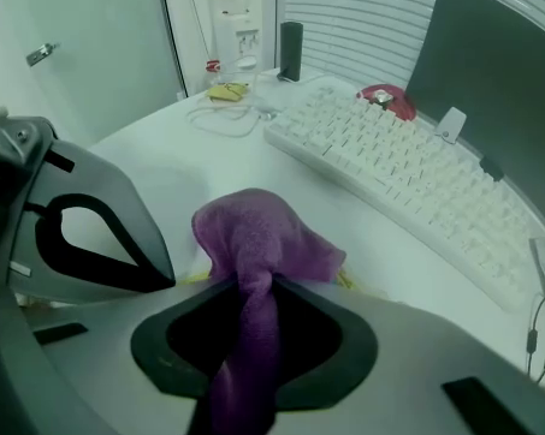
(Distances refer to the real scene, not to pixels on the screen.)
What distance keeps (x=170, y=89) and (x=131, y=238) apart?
4.429 ft

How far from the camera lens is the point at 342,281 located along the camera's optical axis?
0.136 metres

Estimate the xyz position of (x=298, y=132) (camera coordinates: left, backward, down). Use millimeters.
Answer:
(-29, -177, -88)

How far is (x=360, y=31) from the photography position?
0.240 meters

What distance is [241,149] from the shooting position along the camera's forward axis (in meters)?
0.197

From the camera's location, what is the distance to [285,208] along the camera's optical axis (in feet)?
0.423

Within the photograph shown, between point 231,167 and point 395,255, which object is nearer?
point 395,255

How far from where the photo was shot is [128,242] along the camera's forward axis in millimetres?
89

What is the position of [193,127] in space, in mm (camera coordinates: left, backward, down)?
(109, -214, -121)

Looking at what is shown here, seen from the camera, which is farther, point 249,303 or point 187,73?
point 187,73

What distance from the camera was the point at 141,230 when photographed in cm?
9.3

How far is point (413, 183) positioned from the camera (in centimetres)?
14.9

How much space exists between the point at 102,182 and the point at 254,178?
13.0 centimetres

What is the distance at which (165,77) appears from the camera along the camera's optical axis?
0.840 metres

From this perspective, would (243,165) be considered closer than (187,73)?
Yes

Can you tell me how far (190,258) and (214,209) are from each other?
0.045m

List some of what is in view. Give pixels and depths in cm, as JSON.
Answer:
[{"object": "purple cloth", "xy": [255, 236], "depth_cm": 11.4}]

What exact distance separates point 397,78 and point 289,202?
0.372 m
